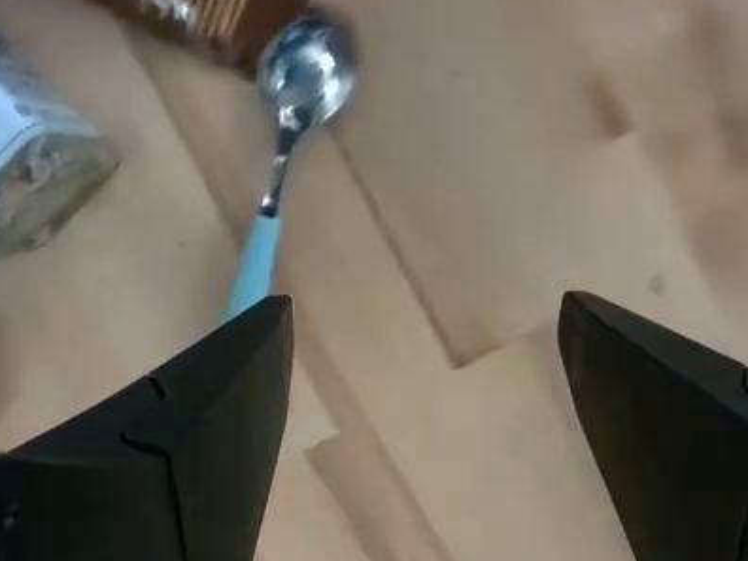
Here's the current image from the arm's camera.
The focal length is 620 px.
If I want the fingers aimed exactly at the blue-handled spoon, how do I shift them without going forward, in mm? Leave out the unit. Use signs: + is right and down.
(-34, -35)
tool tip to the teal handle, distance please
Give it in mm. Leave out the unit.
92
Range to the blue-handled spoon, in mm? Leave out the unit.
192
